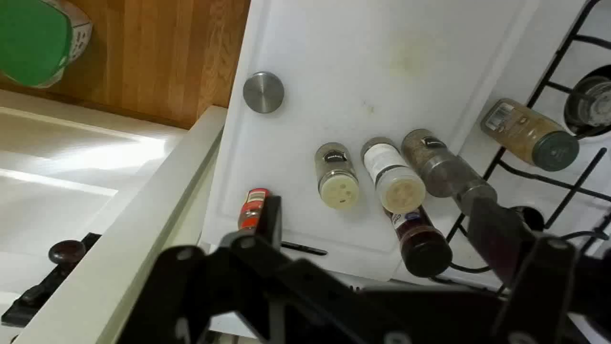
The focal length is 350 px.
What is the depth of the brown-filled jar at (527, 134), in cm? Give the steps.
Real size ≈ 10.7 cm
Endpoints: (488, 113), (573, 160)
Apparent size = √((573 - 488)² + (160 - 113)²) = 97 px
Distance = focal length · real size / apparent size = 350 · 10.7 / 97 = 38.6 cm
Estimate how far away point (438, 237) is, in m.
0.364
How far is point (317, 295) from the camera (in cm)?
8.4
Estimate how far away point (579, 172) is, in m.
0.498
